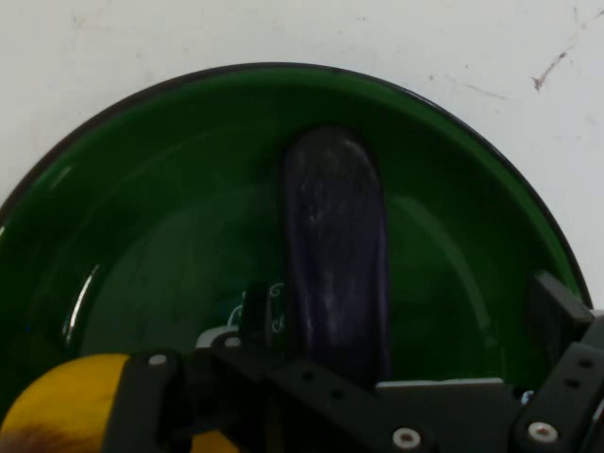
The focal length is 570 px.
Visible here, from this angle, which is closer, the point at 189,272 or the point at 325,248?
the point at 325,248

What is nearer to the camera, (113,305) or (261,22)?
(113,305)

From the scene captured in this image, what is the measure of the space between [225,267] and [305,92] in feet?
0.24

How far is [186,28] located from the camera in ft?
0.81

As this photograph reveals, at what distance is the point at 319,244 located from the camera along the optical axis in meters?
0.20

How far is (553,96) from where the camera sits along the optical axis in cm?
24.5

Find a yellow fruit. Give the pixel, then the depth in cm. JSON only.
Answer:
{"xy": [57, 401], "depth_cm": 15.8}

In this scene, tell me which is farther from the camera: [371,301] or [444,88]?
[444,88]

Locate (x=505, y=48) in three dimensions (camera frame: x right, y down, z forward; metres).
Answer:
(0.088, -0.077, 0.249)

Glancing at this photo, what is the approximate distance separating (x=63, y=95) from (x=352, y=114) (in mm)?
121

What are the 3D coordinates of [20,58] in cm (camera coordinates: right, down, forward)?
(-11.9, -7.0, 24.3)

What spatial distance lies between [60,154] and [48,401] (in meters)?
0.09

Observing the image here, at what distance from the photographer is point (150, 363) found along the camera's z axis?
0.419ft

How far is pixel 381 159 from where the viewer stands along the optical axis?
0.740 feet

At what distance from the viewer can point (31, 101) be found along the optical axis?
23.9 cm

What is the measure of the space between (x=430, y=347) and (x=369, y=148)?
0.08 meters

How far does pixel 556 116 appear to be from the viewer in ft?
0.80

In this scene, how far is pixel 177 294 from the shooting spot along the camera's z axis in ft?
0.73
